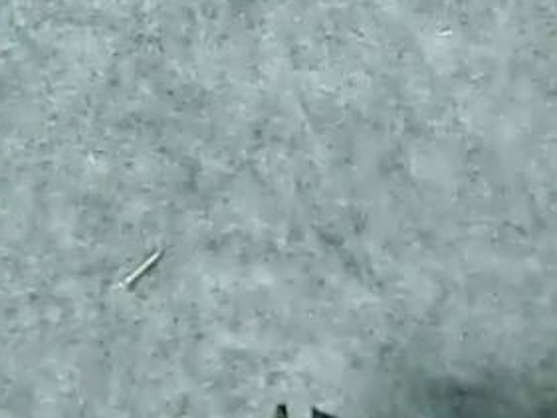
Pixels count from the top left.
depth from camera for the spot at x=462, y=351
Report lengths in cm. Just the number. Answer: 15.1
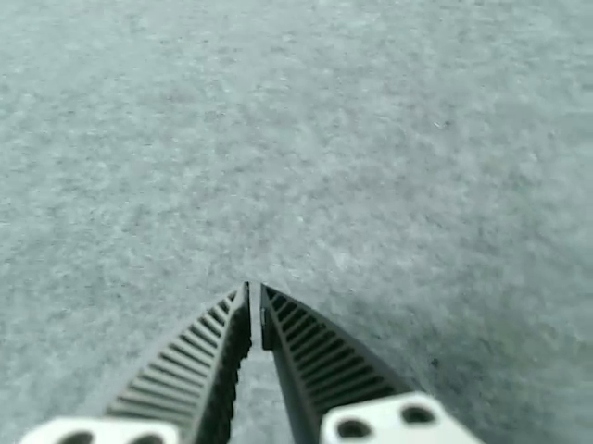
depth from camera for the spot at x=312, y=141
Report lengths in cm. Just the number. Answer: 24.5
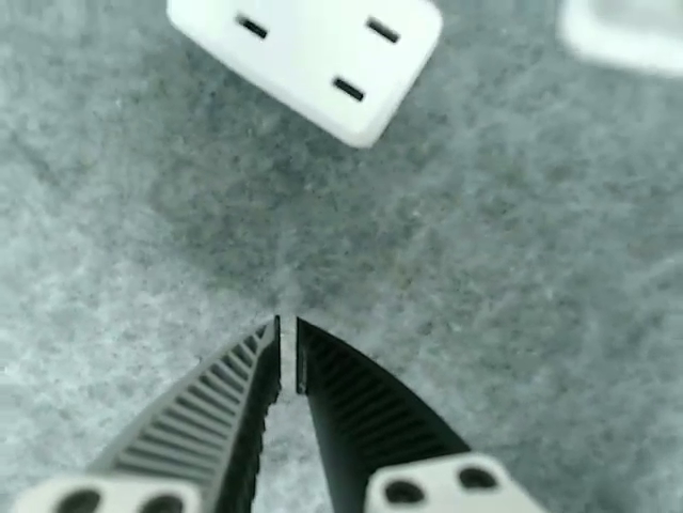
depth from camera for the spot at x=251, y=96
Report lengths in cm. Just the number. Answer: 11.4
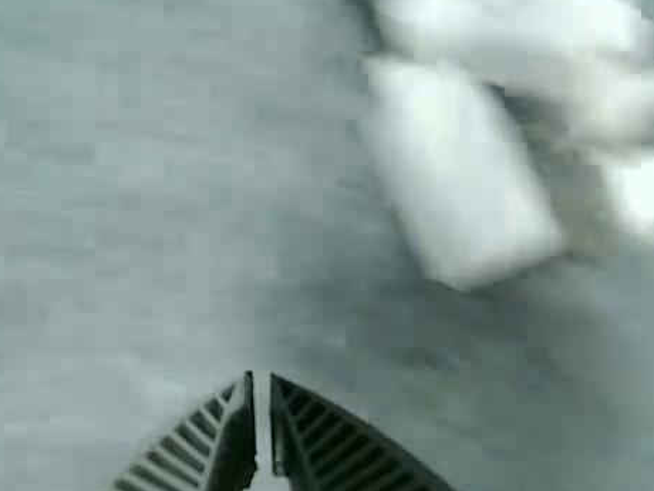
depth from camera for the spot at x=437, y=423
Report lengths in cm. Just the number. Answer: 16.4
